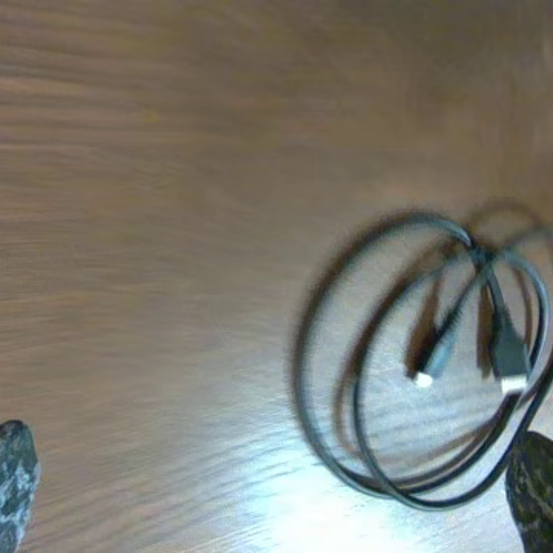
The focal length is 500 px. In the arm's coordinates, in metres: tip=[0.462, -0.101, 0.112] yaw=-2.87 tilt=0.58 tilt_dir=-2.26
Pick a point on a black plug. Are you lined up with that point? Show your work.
Black plug: pixel (507, 347)
Where the gripper would land: (138, 323)
Offset right in the image ≈ 0.217 m
Offset up in the image ≈ -0.036 m
Image right, in the arm's axes = (cos(yaw), sin(yaw)) = (cos(-2.87), sin(-2.87)) = (-0.963, -0.268)
Image up, in the arm's axes = (-sin(yaw), cos(yaw)) = (0.268, -0.963)
Move = offset right × image right + offset up × image up = 0.217 × (-0.963, -0.268) + (-0.036) × (0.268, -0.963) = (-0.219, -0.023) m
Goal = tip + move = (0.462, -0.101) + (-0.219, -0.023) = (0.243, -0.124) m
Distance to move = √((-0.219)² + (-0.023)²) = 0.220 m
Lined up (within 0.02 m)? 0.220 ≥ 0.02, so no
